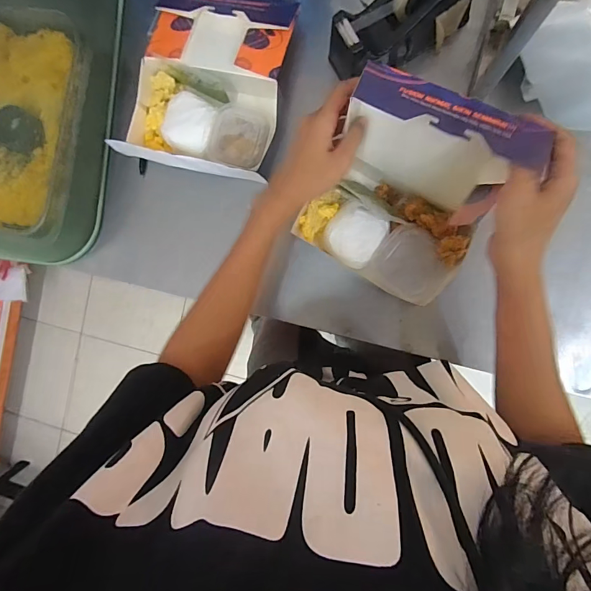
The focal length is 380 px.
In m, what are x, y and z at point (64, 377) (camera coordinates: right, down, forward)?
(-0.871, 0.308, 1.411)

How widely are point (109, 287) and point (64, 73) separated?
1024 millimetres

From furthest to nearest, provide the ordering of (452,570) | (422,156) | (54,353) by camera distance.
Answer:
(54,353) > (422,156) > (452,570)

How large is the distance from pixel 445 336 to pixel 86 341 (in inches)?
53.35

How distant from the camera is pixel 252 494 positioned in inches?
8.08

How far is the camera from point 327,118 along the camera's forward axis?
345 mm

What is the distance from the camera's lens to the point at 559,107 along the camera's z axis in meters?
0.400

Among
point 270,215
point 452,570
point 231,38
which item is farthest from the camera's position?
point 231,38

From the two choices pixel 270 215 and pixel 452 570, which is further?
pixel 270 215

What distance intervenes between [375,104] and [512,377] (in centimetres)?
27.4

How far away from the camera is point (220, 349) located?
14.63 inches

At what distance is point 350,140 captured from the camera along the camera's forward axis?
355mm

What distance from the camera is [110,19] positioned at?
1.618 feet

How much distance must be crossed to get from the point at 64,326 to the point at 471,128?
1.518m

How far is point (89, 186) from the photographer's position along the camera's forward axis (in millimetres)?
519

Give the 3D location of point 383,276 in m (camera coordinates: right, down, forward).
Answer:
(0.107, -0.023, 0.469)

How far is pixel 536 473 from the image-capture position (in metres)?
0.217

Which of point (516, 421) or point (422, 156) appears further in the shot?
point (422, 156)

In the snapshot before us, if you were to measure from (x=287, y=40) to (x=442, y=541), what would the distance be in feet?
1.653

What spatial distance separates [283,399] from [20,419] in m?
1.594

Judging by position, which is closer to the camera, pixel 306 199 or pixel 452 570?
pixel 452 570

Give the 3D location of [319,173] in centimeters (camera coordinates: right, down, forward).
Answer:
(2.2, -11.4, 35.1)

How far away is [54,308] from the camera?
1.412 meters
